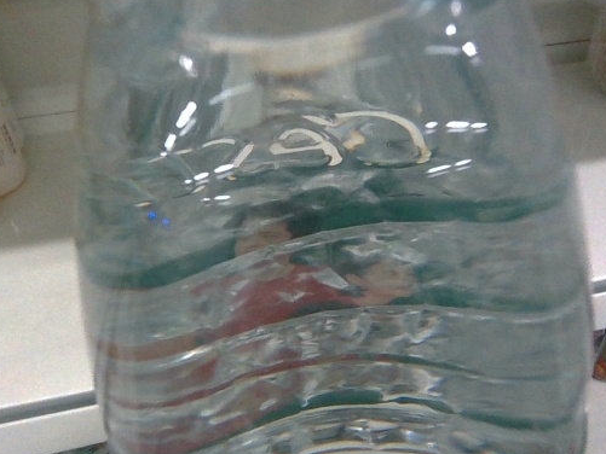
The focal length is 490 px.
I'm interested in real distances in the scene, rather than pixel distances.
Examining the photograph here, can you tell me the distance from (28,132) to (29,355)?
312 mm

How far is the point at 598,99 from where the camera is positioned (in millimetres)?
545

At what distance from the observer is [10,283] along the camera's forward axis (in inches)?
12.84

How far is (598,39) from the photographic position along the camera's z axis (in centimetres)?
52.9

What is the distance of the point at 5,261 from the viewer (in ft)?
1.136

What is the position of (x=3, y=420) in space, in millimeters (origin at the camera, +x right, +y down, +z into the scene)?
(-156, 101, 240)

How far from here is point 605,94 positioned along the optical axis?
1.822 feet

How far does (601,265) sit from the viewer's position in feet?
1.009

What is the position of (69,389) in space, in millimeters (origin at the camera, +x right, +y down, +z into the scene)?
(-125, 87, 250)

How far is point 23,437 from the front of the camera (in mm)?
240

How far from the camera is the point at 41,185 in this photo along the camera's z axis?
433 mm

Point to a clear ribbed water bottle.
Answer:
(334, 273)
